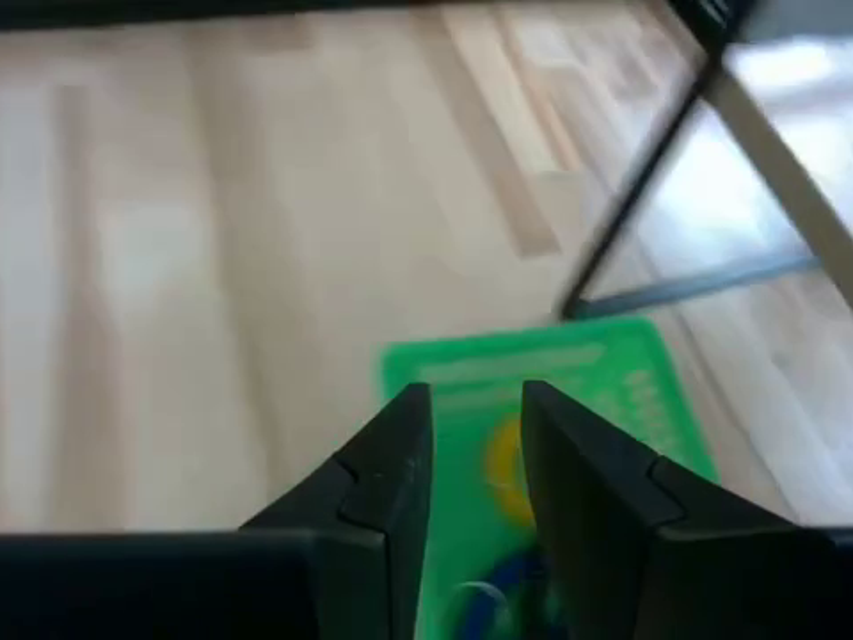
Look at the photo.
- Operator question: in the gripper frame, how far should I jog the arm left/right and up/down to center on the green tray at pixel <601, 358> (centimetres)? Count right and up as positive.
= [+5.8, -4.3]
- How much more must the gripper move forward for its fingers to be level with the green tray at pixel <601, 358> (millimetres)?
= 123
